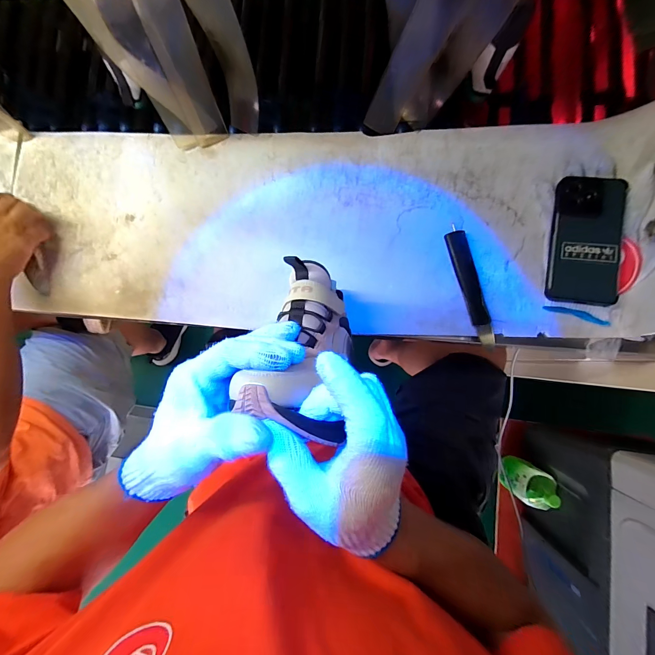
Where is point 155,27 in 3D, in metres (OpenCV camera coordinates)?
(-0.190, -0.332, 0.355)

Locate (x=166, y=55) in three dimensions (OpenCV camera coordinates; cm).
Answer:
(-19.2, -32.4, 38.2)

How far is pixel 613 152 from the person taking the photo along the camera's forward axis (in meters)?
0.428

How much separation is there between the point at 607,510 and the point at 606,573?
0.383 ft

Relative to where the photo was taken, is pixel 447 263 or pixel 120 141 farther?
pixel 120 141

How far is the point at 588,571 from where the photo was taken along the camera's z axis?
0.666 metres

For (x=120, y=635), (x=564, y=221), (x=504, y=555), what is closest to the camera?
(x=120, y=635)

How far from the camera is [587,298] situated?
40.7 cm

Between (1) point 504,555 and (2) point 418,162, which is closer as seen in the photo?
(2) point 418,162

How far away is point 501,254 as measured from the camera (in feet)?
1.440

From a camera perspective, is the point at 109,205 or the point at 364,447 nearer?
the point at 364,447

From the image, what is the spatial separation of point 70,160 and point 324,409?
0.606 metres

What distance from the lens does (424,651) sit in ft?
0.703

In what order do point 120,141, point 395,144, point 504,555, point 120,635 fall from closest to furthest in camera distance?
point 120,635 < point 395,144 < point 120,141 < point 504,555

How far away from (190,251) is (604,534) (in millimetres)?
926

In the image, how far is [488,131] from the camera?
454mm

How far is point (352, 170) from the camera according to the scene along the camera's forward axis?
1.545 ft

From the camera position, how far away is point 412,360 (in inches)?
32.67

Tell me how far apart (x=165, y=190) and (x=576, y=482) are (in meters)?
1.031

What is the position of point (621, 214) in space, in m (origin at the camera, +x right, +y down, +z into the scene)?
(0.376, -0.144, 0.410)

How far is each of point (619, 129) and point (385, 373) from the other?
33.04 inches

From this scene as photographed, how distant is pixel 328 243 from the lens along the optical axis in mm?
466

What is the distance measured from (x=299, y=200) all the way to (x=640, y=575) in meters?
0.835
